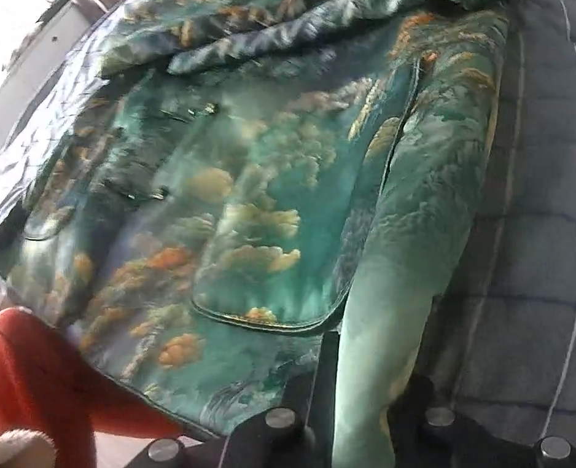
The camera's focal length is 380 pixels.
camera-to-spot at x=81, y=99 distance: 63 cm.
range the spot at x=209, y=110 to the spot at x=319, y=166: 15 cm.
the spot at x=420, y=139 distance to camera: 16 cm.
